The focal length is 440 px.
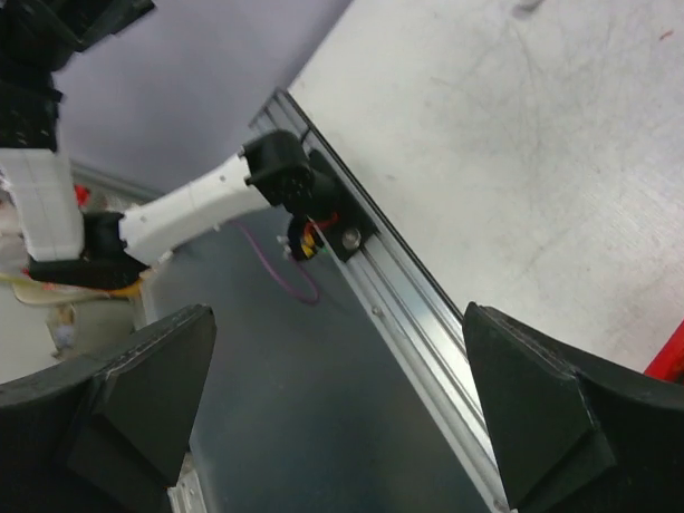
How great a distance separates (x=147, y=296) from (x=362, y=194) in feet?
2.048

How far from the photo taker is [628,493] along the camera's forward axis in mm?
68

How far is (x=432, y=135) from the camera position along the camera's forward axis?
1.834ft

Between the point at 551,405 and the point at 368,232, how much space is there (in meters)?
0.499

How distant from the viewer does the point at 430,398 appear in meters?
0.480

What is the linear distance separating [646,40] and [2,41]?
562 millimetres

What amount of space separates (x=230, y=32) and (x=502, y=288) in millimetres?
578

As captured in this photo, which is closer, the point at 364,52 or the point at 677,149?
the point at 677,149

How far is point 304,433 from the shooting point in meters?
0.590

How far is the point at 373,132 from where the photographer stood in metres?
0.630

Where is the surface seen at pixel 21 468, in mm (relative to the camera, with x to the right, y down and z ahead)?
(-46, 30, 62)

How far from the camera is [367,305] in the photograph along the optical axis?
565 millimetres

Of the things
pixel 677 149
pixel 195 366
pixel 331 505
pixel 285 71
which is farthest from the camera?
pixel 285 71

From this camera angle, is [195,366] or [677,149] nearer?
[195,366]

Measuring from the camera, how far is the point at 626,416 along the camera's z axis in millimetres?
67

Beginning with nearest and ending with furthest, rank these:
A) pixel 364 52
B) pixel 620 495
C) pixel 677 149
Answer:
pixel 620 495, pixel 677 149, pixel 364 52

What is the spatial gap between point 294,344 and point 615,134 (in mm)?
468

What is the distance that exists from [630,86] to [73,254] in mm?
628

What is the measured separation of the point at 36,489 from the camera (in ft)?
0.217

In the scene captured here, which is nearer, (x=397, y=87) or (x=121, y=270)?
(x=121, y=270)

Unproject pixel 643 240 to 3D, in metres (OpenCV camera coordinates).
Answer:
(0.263, -0.014, 0.381)

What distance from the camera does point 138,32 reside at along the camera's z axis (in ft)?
2.108

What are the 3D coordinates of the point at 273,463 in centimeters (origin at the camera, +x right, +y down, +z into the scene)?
(-9.6, 29.0, 61.4)
